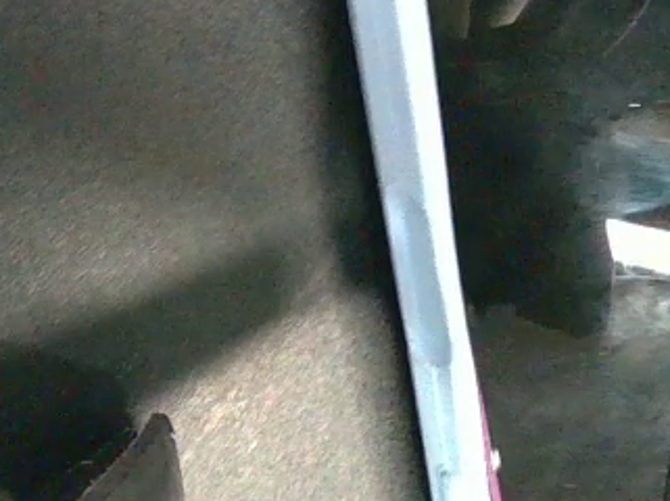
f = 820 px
The depth of pixel (487,443) is 11.9 centimeters.
Pixel (395,370) is at a depth of 12.4 centimeters.
Of the two, pixel (562,82) and pixel (362,301), the farther is pixel (362,301).
Taking depth into account, pixel (216,441) and the light blue case at (399,168) are 4.2 centimeters apart.
Seen from the camera, the light blue case at (399,168) lies at a depth of 10.4 centimeters.
As far as I can tell, pixel (301,13) is 10.0 centimeters from the camera.
Pixel (449,247) sits 10.6 centimeters from the camera.
